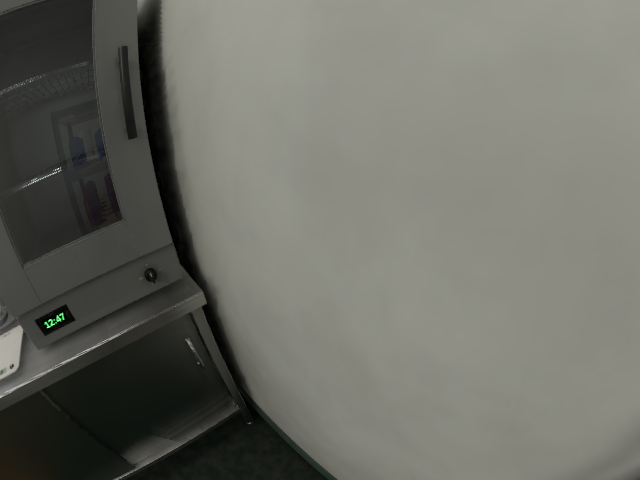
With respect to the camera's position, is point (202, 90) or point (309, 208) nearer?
point (309, 208)

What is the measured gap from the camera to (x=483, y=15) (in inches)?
4.32

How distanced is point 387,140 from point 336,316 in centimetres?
22.6

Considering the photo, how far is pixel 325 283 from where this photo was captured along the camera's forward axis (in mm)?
333

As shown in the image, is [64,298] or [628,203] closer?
[628,203]

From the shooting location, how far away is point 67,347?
464mm

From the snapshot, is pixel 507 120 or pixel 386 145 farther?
pixel 386 145

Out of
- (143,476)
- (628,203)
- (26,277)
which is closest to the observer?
(628,203)

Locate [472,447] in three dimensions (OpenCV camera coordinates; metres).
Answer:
(0.191, 0.260, 0.244)

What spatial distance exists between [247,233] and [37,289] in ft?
1.81

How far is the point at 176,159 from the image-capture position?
597mm

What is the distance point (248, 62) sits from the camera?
280 millimetres

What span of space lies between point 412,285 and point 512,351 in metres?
0.11

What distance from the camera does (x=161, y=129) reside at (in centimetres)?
62.7

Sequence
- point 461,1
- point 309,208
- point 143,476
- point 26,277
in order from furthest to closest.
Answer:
point 143,476 → point 26,277 → point 309,208 → point 461,1

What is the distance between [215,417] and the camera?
37.21 inches

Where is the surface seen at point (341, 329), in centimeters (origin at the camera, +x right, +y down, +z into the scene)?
(2.8, 11.6, 34.7)

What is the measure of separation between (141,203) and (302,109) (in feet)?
1.67

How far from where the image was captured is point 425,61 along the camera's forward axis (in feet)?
0.50

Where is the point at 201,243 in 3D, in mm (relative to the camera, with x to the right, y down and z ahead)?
(-301, 9, 666)

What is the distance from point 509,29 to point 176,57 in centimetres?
56.5

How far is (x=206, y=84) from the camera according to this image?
14.55 inches

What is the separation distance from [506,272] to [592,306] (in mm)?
73
